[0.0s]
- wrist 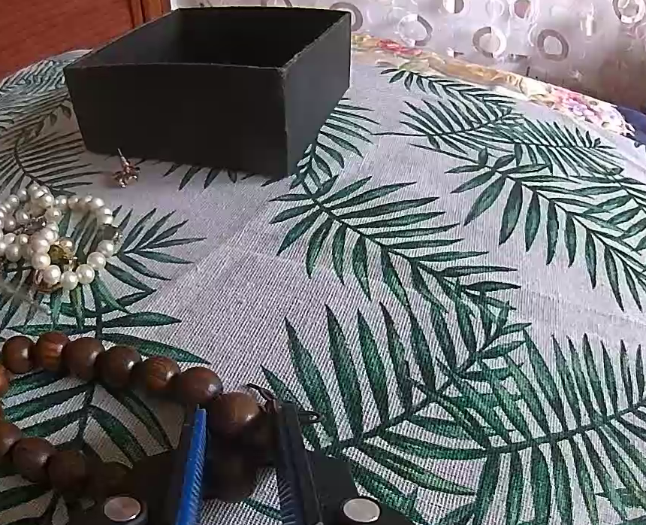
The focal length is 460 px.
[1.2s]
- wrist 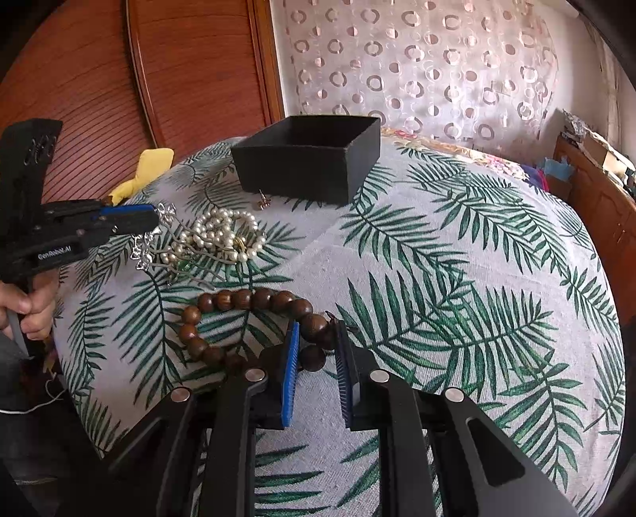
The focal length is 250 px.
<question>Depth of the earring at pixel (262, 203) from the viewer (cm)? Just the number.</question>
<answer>23.0</answer>
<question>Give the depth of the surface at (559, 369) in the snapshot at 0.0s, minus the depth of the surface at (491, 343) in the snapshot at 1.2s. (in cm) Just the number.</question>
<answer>3.2</answer>
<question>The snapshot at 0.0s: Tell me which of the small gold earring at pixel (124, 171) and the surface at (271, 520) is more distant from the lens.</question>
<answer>small gold earring at pixel (124, 171)</answer>
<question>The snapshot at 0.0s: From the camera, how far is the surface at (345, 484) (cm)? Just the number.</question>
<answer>8.7</answer>
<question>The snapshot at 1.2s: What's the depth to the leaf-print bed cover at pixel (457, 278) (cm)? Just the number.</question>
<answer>15.0</answer>
